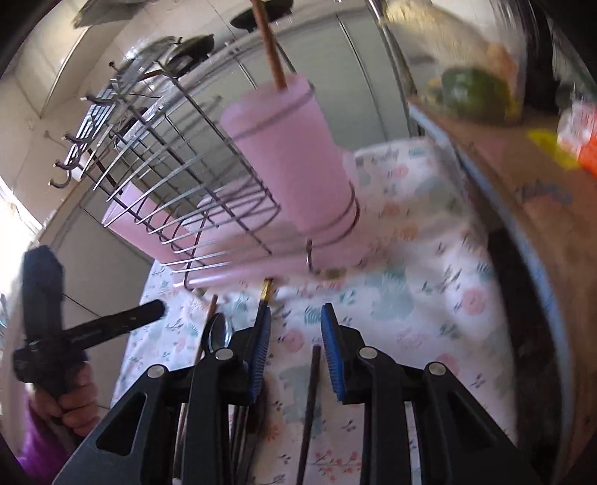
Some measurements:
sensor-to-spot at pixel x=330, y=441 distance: 13.0 cm.
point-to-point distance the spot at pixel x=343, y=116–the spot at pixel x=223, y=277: 82.3 cm.
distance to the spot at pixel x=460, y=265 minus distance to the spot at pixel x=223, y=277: -8.8 cm.
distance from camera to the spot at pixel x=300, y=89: 9.9 cm.
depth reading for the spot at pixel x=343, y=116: 77.9 cm.
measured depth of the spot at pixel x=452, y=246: 16.7 cm.
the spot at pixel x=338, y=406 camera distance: 14.7 cm.
